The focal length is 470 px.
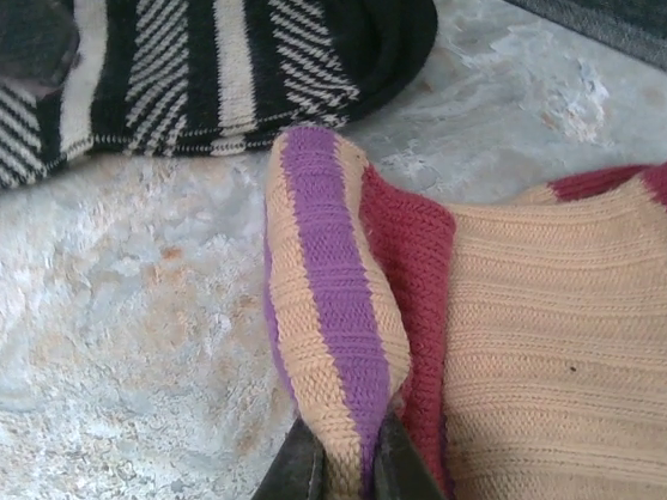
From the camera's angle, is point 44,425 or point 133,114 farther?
point 133,114

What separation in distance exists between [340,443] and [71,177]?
0.119 metres

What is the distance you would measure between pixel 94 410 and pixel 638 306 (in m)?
0.135

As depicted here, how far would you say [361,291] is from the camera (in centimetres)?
8.4

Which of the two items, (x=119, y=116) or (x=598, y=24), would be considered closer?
(x=119, y=116)

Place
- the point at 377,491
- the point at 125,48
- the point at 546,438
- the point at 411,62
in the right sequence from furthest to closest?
1. the point at 125,48
2. the point at 411,62
3. the point at 546,438
4. the point at 377,491

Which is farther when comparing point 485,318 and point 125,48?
point 125,48

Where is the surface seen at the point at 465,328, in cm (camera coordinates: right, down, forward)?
(3.1, 1.8, 10.9)

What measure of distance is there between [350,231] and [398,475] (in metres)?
0.044

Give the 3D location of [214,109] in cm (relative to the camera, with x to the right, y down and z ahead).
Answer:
(-3.4, -4.1, 13.7)

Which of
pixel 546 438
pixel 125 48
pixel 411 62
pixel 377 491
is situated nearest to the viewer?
pixel 377 491

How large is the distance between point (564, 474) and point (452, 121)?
101 mm

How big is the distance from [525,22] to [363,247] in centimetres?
12.2

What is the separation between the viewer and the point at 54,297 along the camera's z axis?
0.126 m

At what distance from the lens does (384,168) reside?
0.456 ft

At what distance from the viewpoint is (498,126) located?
0.471 feet

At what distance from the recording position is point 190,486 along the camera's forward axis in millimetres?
104

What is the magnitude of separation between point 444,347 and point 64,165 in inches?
4.58

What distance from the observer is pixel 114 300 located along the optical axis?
125 millimetres

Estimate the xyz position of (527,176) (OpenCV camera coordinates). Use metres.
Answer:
(0.056, -0.021, 0.135)

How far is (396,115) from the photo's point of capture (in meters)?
0.147

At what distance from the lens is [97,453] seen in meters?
0.108

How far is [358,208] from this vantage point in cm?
10.1
